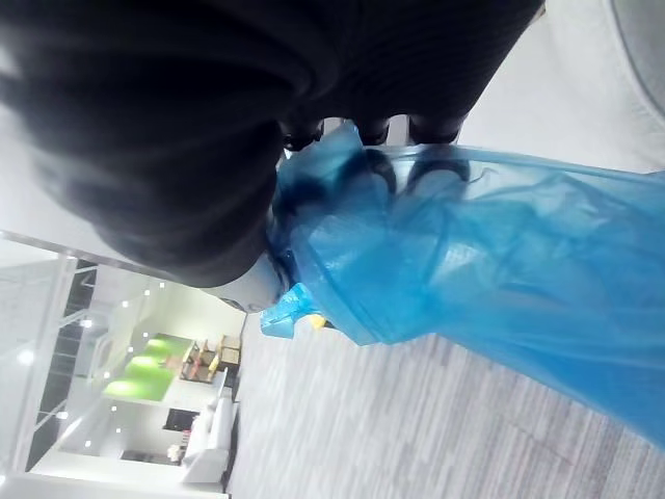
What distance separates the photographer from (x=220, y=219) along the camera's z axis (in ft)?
0.21

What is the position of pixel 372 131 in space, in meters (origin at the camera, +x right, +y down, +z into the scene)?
(0.015, -0.038, 0.094)

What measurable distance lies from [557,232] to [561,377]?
0.126 ft

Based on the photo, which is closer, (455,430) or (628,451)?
(628,451)

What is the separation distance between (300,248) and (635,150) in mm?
407

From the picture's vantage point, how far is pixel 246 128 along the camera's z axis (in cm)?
5.1

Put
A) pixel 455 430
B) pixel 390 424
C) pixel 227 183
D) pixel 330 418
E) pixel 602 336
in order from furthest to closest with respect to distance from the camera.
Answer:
pixel 330 418
pixel 390 424
pixel 455 430
pixel 602 336
pixel 227 183

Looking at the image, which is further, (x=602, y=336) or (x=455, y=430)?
(x=455, y=430)

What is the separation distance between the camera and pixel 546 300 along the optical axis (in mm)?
79

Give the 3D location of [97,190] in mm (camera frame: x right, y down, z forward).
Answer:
(-35, -11, 49)

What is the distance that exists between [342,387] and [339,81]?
1.84 metres

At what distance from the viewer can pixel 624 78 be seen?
0.977 feet

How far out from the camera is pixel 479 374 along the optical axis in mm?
917

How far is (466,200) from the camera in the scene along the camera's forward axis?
0.285 ft

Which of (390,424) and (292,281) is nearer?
(292,281)

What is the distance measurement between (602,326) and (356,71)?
0.275ft

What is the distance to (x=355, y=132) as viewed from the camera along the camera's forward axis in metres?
0.09

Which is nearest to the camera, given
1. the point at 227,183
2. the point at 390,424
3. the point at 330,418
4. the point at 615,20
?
the point at 227,183

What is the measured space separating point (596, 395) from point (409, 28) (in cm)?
9.6

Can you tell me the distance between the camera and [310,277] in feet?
0.29

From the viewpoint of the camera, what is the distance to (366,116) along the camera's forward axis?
0.07 meters

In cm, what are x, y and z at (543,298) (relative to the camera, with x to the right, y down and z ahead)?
(5.6, 1.0, 7.9)

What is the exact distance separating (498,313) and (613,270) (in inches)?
1.15
